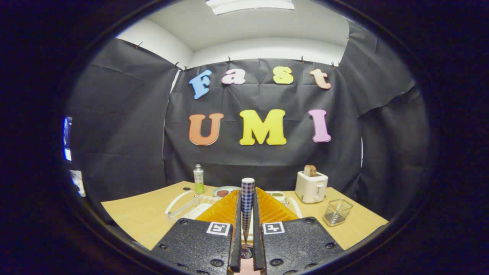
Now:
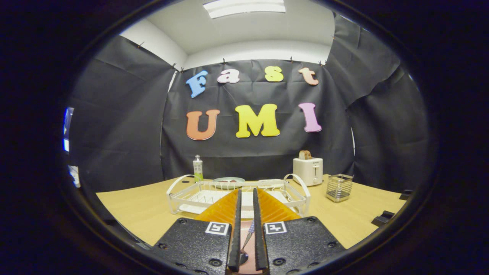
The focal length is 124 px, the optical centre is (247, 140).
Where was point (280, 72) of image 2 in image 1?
[290, 73]
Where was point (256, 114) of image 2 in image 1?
[262, 121]
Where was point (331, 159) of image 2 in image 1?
[336, 170]
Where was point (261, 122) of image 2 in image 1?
[267, 130]
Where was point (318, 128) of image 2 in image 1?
[328, 138]
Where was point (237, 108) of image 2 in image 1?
[241, 113]
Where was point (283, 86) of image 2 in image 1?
[293, 89]
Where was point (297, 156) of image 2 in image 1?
[302, 168]
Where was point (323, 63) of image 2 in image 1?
[336, 65]
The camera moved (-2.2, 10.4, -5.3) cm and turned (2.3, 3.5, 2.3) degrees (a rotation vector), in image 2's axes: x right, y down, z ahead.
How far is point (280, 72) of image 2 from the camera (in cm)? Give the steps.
In image 1: (290, 73)
Lens distortion: too large to triangulate
Depth by eye ≈ 106.8 cm
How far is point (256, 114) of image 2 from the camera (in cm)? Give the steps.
In image 1: (262, 121)
Lens distortion: small
With the camera's turn undone = (262, 121) rotated by (-2.3, -3.5, -2.3) degrees = (254, 126)
Disparity in y = 126 - 114 = 12 px
Pixels from centre = 126 - 140 = -14 px
Depth = (focal length * move down - pixels from centre * move ahead) / disparity = (124 * 10.4 - (-14) * (-5.3)) / 12 = (1289.6 - 74.2) / 12 = 1215.4 / 12 = 101.3 cm
